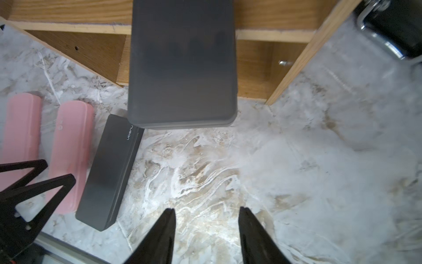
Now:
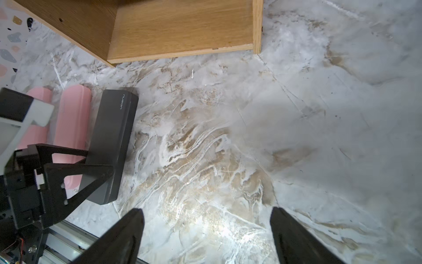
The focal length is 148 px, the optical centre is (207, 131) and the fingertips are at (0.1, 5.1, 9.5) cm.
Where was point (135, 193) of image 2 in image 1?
[145, 220]
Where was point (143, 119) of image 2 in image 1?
[155, 149]
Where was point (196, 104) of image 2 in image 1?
[209, 142]
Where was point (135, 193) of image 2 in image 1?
[145, 220]
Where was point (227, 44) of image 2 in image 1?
[244, 95]
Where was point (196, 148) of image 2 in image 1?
[207, 184]
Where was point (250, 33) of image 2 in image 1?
[265, 89]
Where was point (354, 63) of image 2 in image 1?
[344, 130]
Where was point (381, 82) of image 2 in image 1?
[361, 149]
